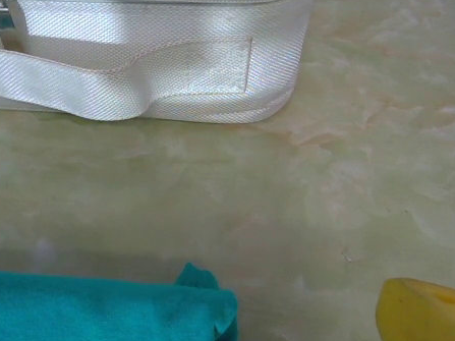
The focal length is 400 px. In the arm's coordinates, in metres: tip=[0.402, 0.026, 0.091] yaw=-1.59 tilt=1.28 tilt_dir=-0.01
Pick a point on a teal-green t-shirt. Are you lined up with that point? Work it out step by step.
Teal-green t-shirt: pixel (50, 337)
Where the gripper would land if lowered vertically: (179, 328)
Offset right in the image ≈ -0.041 m
Offset up in the image ≈ -0.001 m
Image right, in the arm's axes = (cos(yaw), sin(yaw)) = (cos(-1.59), sin(-1.59)) = (-0.019, -1.000)
Image up, in the arm's axes = (-sin(yaw), cos(yaw)) = (1.000, -0.019)
Move = offset right × image right + offset up × image up = -0.041 × (-0.019, -1.000) + (-0.001) × (1.000, -0.019) = (0.000, 0.041) m
New position = tip + move = (0.402, 0.026) + (0.000, 0.041) = (0.402, 0.067) m
Distance to move = √(0.000² + 0.041²) = 0.041 m
Lined up (within 0.02 m)? 0.041 ≥ 0.02, so no
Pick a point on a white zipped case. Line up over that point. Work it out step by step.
White zipped case: pixel (100, 5)
Where the gripper would land if lowered vertically: (179, 328)
Offset right in the image ≈ -0.036 m
Offset up in the image ≈ 0.127 m
Image right, in the arm's axes = (cos(yaw), sin(yaw)) = (cos(-1.59), sin(-1.59)) = (-0.019, -1.000)
Image up, in the arm's axes = (-sin(yaw), cos(yaw)) = (1.000, -0.019)
Move = offset right × image right + offset up × image up = -0.036 × (-0.019, -1.000) + 0.127 × (1.000, -0.019) = (0.128, 0.034) m
New position = tip + move = (0.402, 0.026) + (0.128, 0.034) = (0.530, 0.060) m
Distance to move = √(0.128² + 0.034²) = 0.132 m
Already lined up (within 0.02 m)? 0.132 ≥ 0.02, so no
